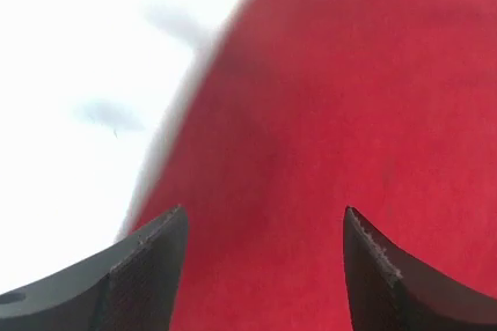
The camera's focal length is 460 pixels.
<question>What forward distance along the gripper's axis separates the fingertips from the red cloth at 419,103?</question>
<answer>0.083 meters</answer>
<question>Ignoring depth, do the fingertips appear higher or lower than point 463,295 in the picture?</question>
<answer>higher</answer>
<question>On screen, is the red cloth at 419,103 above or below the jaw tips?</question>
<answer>above</answer>
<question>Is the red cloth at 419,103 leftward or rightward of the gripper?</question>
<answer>right</answer>
